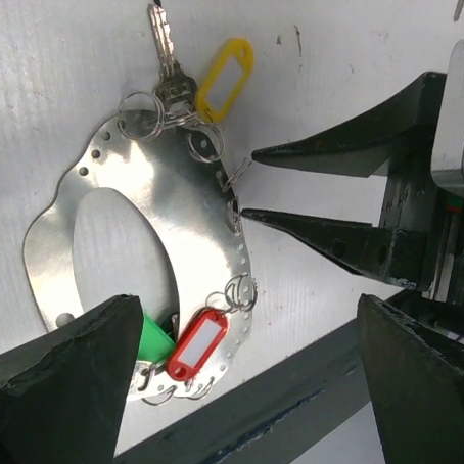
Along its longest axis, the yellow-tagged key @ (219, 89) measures 5 centimeters.
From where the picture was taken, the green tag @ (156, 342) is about 26 centimeters away.
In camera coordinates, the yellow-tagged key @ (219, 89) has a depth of 24 centimeters.
